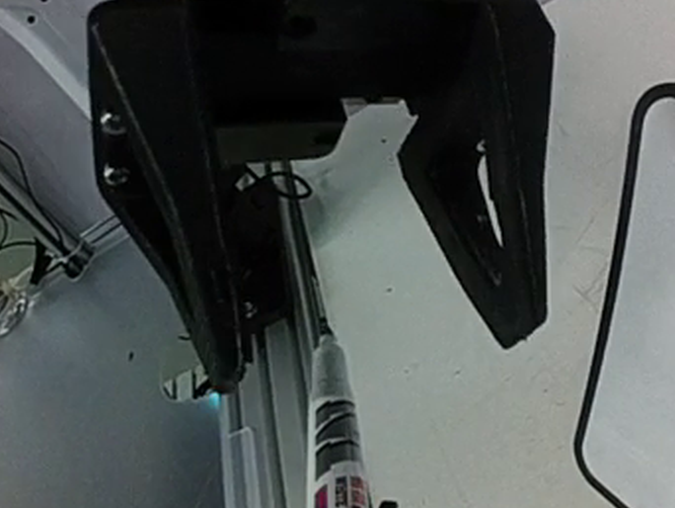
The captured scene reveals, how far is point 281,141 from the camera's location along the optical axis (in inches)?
7.43

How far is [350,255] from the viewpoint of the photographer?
1.944 ft

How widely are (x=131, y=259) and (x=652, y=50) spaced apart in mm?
604

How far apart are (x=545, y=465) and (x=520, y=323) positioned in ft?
0.847

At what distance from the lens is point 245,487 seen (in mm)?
466

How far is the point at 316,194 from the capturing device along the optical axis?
681 millimetres

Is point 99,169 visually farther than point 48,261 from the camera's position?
No

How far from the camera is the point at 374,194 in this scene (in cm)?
63.2

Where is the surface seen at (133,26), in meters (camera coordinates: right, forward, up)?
(-0.041, 0.128, 0.045)

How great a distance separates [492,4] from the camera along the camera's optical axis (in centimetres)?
15.7

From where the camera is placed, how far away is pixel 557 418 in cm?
39.2

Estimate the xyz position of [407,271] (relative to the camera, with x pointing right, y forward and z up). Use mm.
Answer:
(56, 542, -14)

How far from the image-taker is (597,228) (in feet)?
1.533

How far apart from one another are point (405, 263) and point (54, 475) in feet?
1.268

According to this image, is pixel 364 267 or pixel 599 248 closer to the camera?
pixel 599 248

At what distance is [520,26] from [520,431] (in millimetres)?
299

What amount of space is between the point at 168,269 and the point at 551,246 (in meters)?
0.383

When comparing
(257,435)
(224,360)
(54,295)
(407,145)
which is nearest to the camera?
(224,360)

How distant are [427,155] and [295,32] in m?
0.056

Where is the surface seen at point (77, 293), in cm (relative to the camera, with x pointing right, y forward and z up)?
(-31.7, 79.1, -5.1)

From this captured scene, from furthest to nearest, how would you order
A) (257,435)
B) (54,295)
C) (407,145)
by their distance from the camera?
1. (54,295)
2. (257,435)
3. (407,145)

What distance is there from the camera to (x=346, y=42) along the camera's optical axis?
16.0 cm

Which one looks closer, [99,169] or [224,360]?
[224,360]
